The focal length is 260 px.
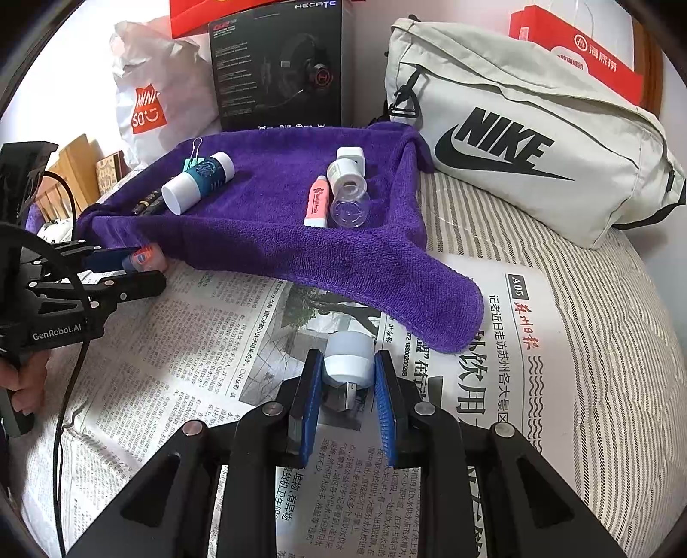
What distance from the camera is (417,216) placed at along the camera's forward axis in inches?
5.91

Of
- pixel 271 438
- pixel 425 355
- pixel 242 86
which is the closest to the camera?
pixel 271 438

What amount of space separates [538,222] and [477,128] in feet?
0.380

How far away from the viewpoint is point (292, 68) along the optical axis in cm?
26.4

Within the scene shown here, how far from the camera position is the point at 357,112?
38.5 centimetres

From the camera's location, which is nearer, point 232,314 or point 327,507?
point 327,507

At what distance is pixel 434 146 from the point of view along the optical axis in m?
0.241

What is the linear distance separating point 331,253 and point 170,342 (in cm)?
11.1

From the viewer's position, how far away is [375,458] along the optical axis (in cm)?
9.6

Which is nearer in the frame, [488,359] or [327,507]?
[327,507]

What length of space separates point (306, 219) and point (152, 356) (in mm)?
138

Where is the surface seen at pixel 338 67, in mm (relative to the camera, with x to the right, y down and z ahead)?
(-15, -302, 259)

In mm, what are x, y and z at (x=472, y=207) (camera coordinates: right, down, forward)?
(119, -82, 225)

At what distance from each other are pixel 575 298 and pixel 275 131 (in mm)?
367

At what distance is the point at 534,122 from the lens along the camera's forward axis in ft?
0.514

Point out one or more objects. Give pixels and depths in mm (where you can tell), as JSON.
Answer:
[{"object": "black headset box", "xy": [278, 69], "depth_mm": 266}, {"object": "white USB plug", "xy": [347, 356], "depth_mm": 108}, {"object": "striped bedding", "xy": [623, 343]}, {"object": "grey Nike bag", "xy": [527, 141], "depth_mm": 170}]

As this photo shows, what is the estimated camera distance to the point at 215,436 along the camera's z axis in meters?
0.068

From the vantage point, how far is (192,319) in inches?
5.62
